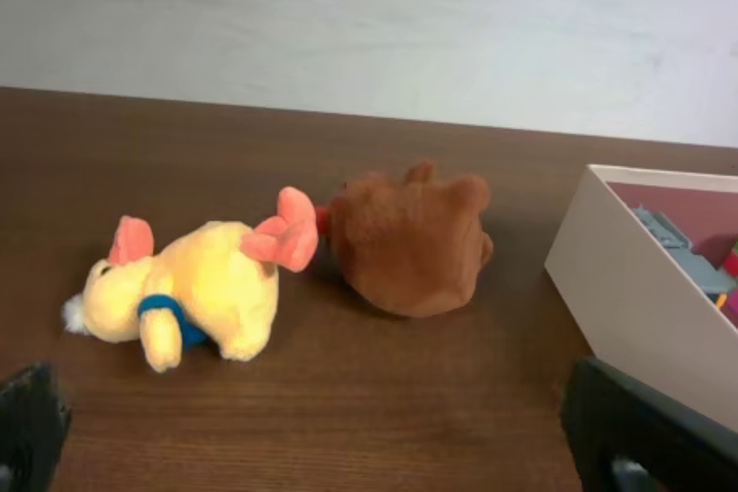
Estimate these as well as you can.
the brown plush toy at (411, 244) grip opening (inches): 3.8
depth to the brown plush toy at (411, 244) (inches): 12.8
